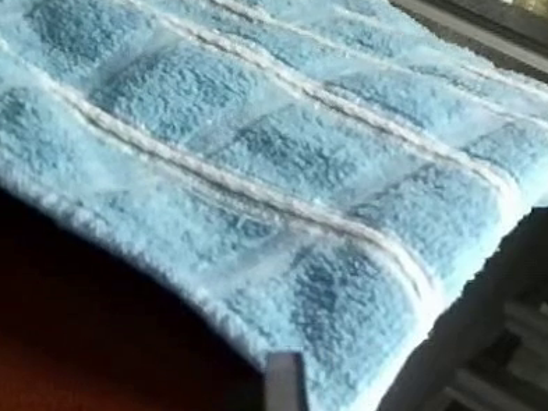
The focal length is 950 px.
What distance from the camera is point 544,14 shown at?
2895mm

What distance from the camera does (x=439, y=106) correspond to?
31.5 cm

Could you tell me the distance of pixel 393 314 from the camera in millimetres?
225

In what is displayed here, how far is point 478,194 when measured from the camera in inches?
10.65

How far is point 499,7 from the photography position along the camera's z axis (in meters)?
2.99
